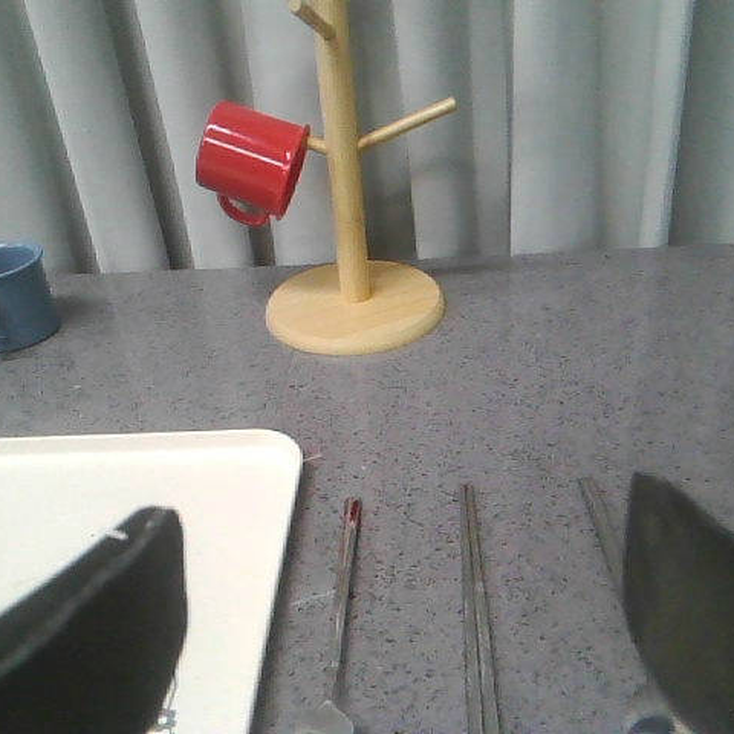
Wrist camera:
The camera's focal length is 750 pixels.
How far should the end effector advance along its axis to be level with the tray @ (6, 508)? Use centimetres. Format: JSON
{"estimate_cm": 28.0}
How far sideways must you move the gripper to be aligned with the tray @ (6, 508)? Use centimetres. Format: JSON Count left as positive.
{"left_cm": 23.0}
